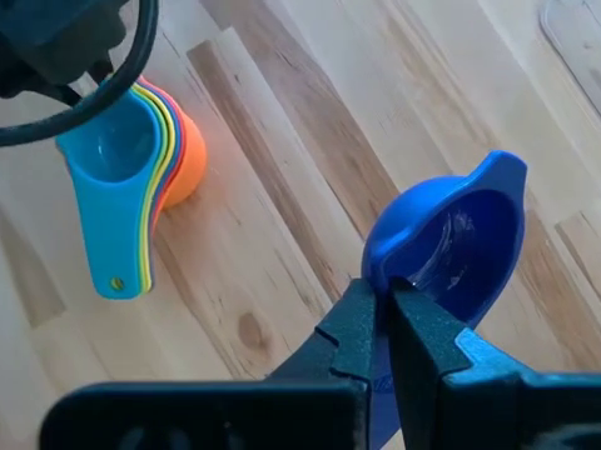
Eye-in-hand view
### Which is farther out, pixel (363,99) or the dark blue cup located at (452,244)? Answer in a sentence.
As for pixel (363,99) and the dark blue cup located at (452,244), the farther away is pixel (363,99).

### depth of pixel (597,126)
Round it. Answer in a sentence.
The estimated depth of pixel (597,126) from the camera is 29cm.

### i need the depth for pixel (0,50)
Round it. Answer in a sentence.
Pixel (0,50) has a depth from the camera of 22cm.

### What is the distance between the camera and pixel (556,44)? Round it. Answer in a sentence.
Measured from the camera, pixel (556,44) is 30cm away.

